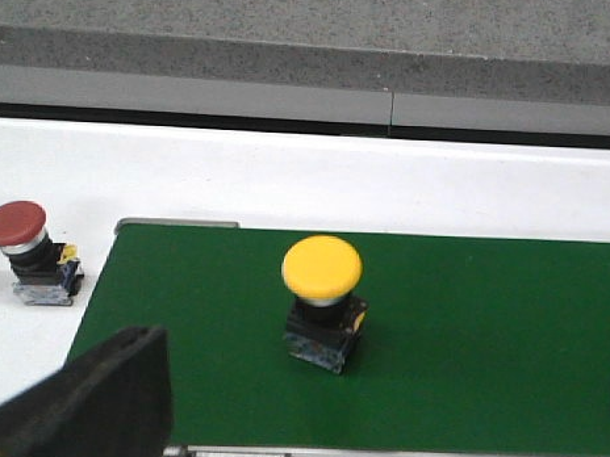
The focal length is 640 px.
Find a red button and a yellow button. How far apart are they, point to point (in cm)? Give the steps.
Red button: at (16, 222), depth ≈ 40.6 cm
Yellow button: at (322, 265), depth ≈ 30.4 cm
Offset in the image plane ≈ 20.3 cm
Depth offset = 40.6 − 30.4 = 10.2 cm
Total distance = √(offset in the image plane² + depth offset²) = √(20.3² + 10.2²) = 22.7 cm
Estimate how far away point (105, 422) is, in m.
0.080
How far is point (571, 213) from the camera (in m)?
0.541
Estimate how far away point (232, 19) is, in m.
0.545
